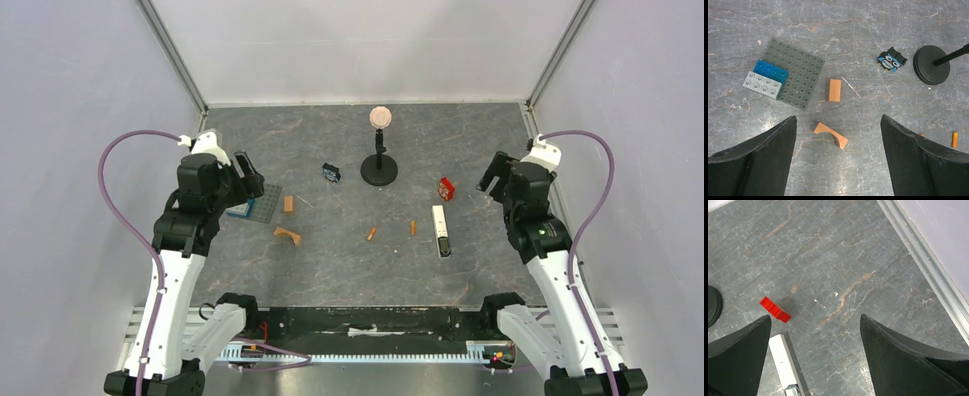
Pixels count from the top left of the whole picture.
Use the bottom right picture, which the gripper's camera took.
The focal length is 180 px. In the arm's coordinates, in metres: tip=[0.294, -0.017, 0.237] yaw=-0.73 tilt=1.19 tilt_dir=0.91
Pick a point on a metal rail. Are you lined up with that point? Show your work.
Metal rail: pixel (930, 269)
Where the gripper would land if lowered straight down: (834, 338)
Gap right in the image ≈ 0.207 m
Gap up in the image ≈ 0.138 m
Image right, in the arm's axes = (cos(yaw), sin(yaw)) = (cos(-0.73), sin(-0.73)) = (0.745, -0.667)
Image up, in the arm's axes = (-sin(yaw), cos(yaw)) = (0.667, 0.745)
Move = gap right · image right + gap up · image up = 0.207 · (0.745, -0.667) + 0.138 · (0.667, 0.745) = (0.246, -0.035) m
New position = tip + move = (0.294, -0.017) + (0.246, -0.035) = (0.540, -0.052) m
Distance to move = √(0.246² + (-0.035)²) = 0.248 m
Lined up (within 0.02 m)? 0.248 ≥ 0.02, so no
